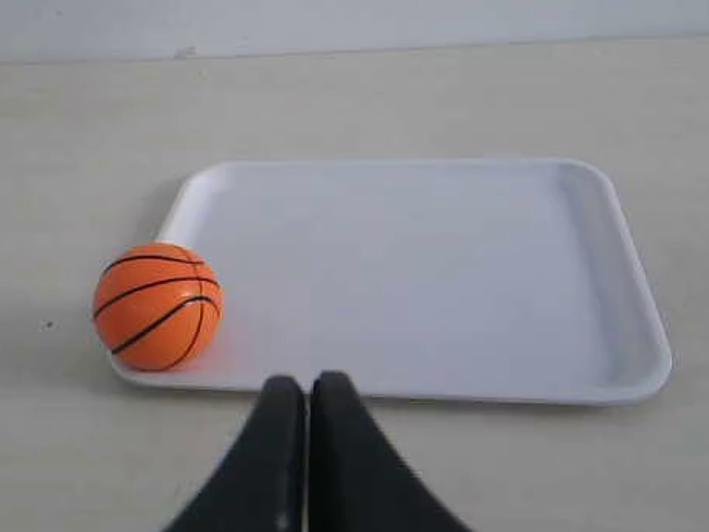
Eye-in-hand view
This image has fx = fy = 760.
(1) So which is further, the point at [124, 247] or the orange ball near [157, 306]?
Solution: The point at [124, 247].
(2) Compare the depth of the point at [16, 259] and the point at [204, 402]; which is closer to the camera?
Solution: The point at [204, 402].
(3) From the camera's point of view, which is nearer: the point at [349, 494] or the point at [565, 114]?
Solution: The point at [349, 494].
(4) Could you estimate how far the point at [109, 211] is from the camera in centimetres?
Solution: 48.2 cm.
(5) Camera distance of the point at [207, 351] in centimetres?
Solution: 37.8 cm.
